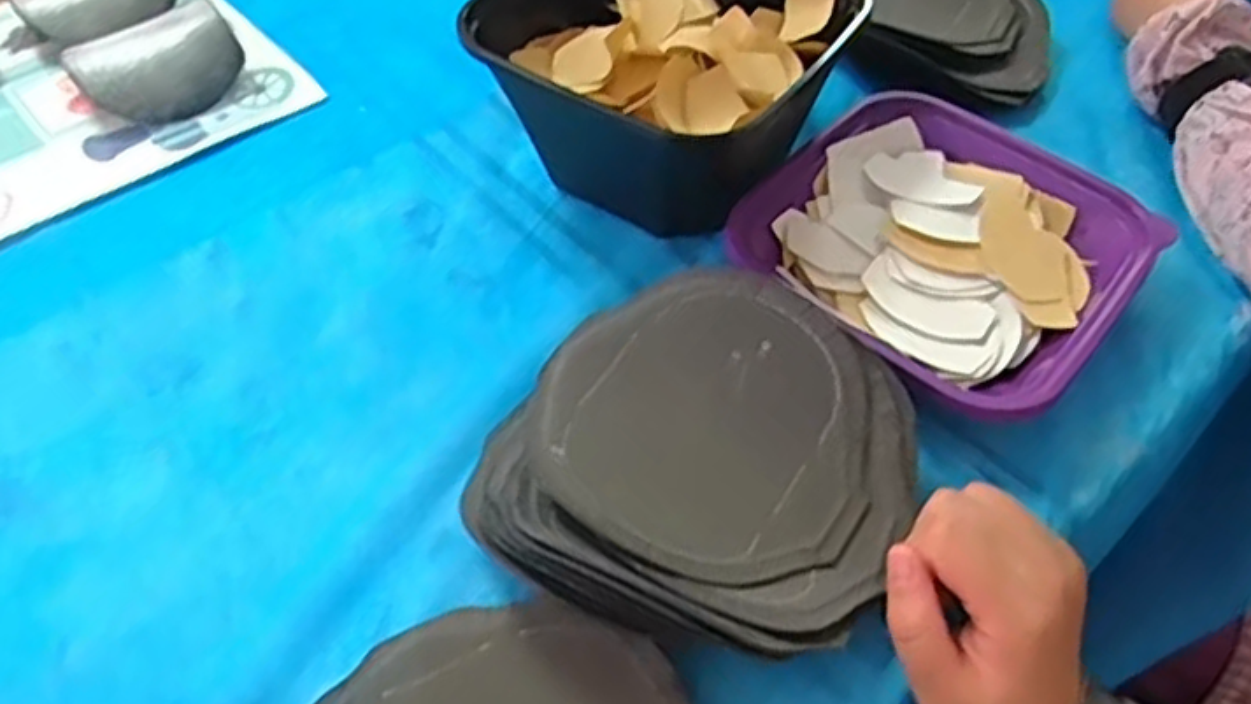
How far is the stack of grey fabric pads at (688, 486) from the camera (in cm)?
43.5
